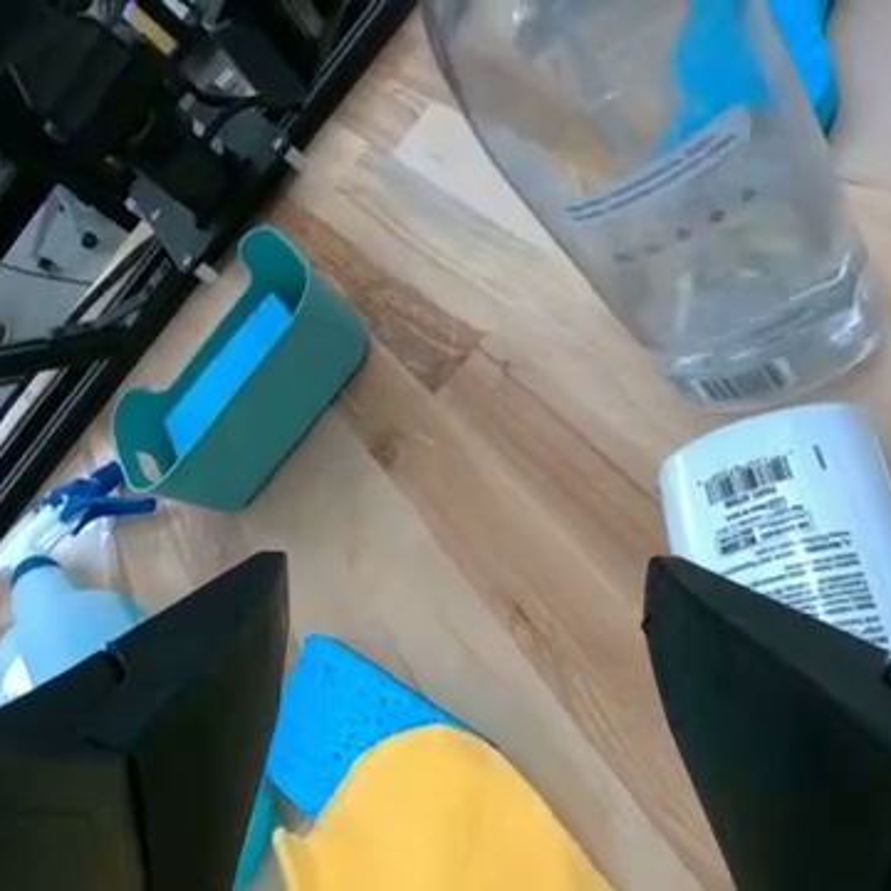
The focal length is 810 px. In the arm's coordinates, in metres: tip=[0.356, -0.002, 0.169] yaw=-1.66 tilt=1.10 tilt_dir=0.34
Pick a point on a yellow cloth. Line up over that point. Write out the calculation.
Yellow cloth: pixel (434, 820)
Where the gripper would land: (846, 789)
Offset right in the picture ≈ -0.130 m
Offset up in the picture ≈ 0.002 m
Picture right, in the arm's axes = (cos(yaw), sin(yaw)) = (cos(-1.66), sin(-1.66)) = (-0.089, -0.996)
Picture up, in the arm's axes = (-sin(yaw), cos(yaw)) = (0.996, -0.089)
Move = offset right × picture right + offset up × picture up = -0.130 × (-0.089, -0.996) + 0.002 × (0.996, -0.089) = (0.014, 0.129) m
New position = tip + move = (0.356, -0.002) + (0.014, 0.129) = (0.370, 0.127) m
Length of the move = √(0.014² + 0.129²) = 0.130 m
Lined up already (within 0.02 m)? 0.130 ≥ 0.02, so no
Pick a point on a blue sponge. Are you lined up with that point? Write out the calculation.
Blue sponge: pixel (352, 706)
Where the gripper would land: (846, 789)
Offset right in the picture ≈ -0.173 m
Offset up in the picture ≈ 0.051 m
Picture right, in the arm's axes = (cos(yaw), sin(yaw)) = (cos(-1.66), sin(-1.66)) = (-0.089, -0.996)
Picture up, in the arm's axes = (-sin(yaw), cos(yaw)) = (0.996, -0.089)
Move = offset right × picture right + offset up × picture up = -0.173 × (-0.089, -0.996) + 0.051 × (0.996, -0.089) = (0.066, 0.168) m
New position = tip + move = (0.356, -0.002) + (0.066, 0.168) = (0.422, 0.166) m
Length of the move = √(0.066² + 0.168²) = 0.180 m
Lined up (within 0.02 m)? 0.180 ≥ 0.02, so no
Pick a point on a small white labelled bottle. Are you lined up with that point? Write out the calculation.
Small white labelled bottle: pixel (775, 491)
Where the gripper would land: (846, 789)
Offset right in the picture ≈ 0.012 m, after correcting for the viewing angle (in raw pixels, the point is left of the landing spot)
Offset up in the picture ≈ 0.075 m
Picture right, in the arm's axes = (cos(yaw), sin(yaw)) = (cos(-1.66), sin(-1.66)) = (-0.089, -0.996)
Picture up, in the arm's axes = (-sin(yaw), cos(yaw)) = (0.996, -0.089)
Move = offset right × picture right + offset up × picture up = 0.012 × (-0.089, -0.996) + 0.075 × (0.996, -0.089) = (0.074, -0.019) m
New position = tip + move = (0.356, -0.002) + (0.074, -0.019) = (0.430, -0.021) m
Length of the move = √(0.074² + (-0.019)²) = 0.076 m
Lined up (within 0.02 m)? 0.076 ≥ 0.02, so no
